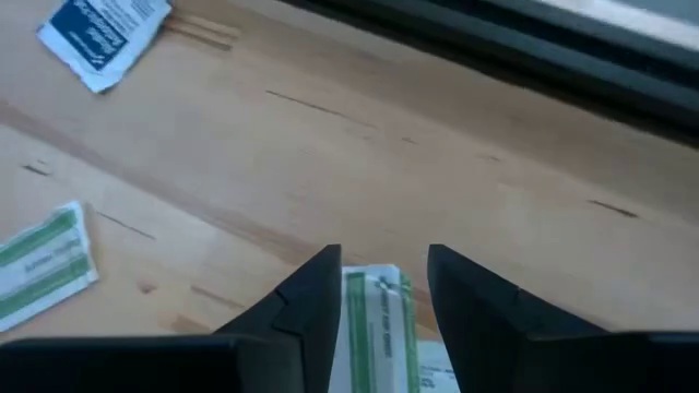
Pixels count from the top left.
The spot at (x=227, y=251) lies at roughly 137 mm from the camera.
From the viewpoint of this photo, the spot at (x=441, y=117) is 135 mm away.
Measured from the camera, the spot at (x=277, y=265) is 134 mm away.
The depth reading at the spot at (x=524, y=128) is 131 mm.
